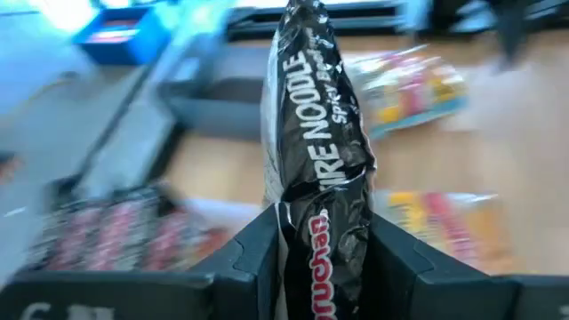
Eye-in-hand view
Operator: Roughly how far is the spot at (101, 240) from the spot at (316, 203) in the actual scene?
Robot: 23.5 centimetres
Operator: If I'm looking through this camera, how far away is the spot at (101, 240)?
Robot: 23.8 centimetres
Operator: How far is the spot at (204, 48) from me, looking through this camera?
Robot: 43.3 centimetres
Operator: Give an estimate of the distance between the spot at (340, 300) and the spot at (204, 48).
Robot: 43.8 centimetres
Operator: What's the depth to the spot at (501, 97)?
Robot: 36.2 centimetres
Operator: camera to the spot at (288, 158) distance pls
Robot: 8.4 centimetres
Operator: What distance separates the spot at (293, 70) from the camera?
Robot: 8.7 centimetres
